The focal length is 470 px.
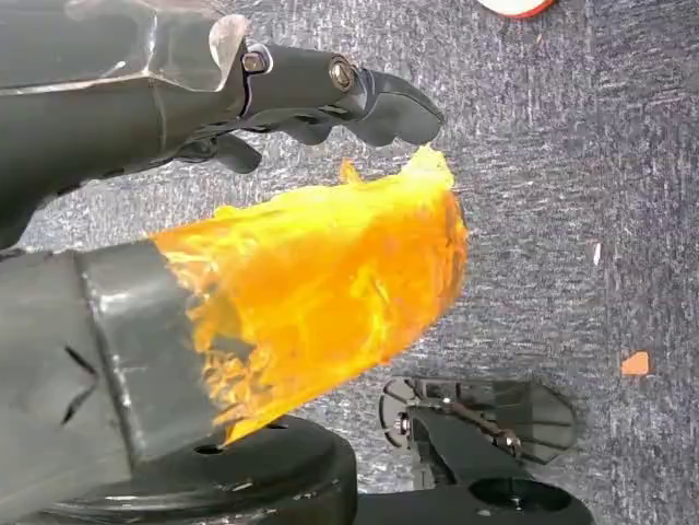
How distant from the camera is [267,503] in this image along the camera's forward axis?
4.61 inches

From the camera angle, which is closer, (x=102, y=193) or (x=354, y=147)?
(x=354, y=147)

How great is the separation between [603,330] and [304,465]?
548 mm

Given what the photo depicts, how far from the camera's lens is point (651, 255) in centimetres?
56.5

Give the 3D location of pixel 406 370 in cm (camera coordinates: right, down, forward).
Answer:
(8.3, 15.8, 69.2)

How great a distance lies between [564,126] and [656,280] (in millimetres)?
222

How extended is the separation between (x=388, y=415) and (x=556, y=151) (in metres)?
0.430

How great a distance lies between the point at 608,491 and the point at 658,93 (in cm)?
47.8

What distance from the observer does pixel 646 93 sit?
0.584 m

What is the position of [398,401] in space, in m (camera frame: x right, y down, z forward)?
(0.070, 0.202, 0.683)

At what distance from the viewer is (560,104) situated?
628mm

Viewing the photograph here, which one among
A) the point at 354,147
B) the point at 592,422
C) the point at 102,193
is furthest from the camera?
the point at 102,193

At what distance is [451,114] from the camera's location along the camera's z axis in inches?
27.31

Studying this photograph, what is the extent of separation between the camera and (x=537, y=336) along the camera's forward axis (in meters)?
0.614

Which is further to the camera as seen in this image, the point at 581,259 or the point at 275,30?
the point at 275,30

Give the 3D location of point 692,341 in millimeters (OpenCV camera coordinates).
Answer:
(383, 89, 540)

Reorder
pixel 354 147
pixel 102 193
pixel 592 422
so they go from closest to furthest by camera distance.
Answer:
pixel 592 422 < pixel 354 147 < pixel 102 193

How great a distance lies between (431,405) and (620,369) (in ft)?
0.756

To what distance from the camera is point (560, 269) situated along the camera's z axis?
608 mm

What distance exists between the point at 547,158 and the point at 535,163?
16 millimetres

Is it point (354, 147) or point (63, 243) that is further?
point (63, 243)

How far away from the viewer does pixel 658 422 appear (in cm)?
54.9

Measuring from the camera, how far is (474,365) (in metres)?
0.648
